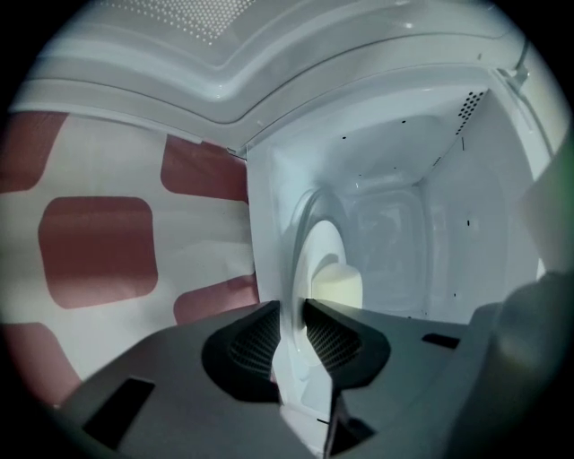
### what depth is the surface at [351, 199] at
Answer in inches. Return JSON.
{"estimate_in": 11.2}

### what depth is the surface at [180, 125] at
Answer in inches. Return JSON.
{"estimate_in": 2.6}

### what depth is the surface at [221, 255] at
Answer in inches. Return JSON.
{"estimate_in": 4.3}

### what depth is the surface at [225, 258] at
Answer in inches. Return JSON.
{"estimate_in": 4.5}

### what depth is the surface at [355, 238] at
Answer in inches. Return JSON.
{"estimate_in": 11.5}

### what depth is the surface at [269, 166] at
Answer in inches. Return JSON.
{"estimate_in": 4.1}

